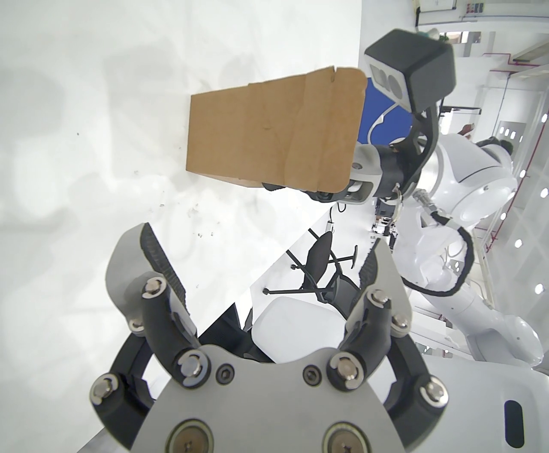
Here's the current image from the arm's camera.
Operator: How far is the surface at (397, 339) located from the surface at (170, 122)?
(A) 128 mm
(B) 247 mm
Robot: B
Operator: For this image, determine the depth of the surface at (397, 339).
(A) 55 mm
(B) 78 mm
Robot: B
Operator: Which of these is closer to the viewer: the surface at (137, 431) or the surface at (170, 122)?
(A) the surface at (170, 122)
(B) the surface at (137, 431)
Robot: B
